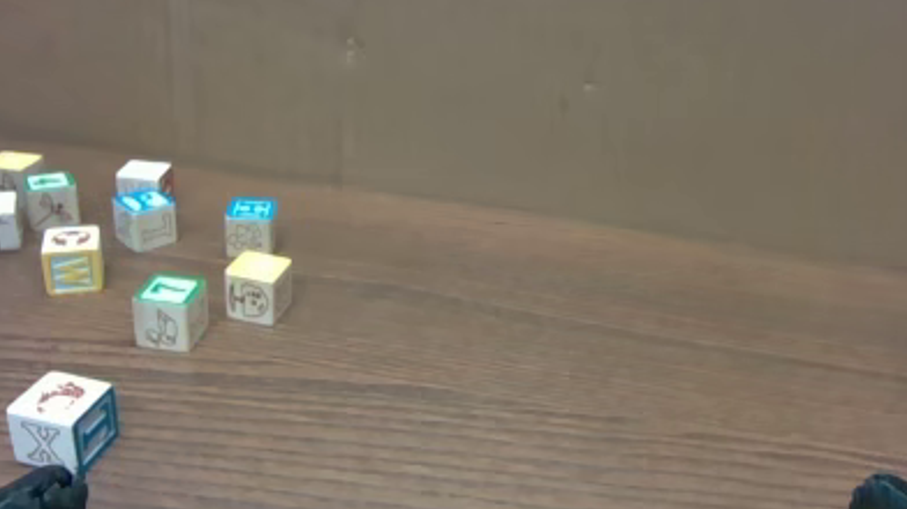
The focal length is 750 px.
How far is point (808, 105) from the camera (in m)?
0.586
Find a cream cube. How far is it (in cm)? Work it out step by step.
Position in the image: (142, 207)
Edge pixels: (114, 223), (174, 218)
Size in the image = √((174 - 114)² + (223 - 218)²) = 60 px
True size ≈ 3.9 cm
Depth = focal length · true size / size in the image = 750 · 3.9 / 60 = 48.8 cm
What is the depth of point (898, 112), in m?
0.581
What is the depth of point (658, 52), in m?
0.579
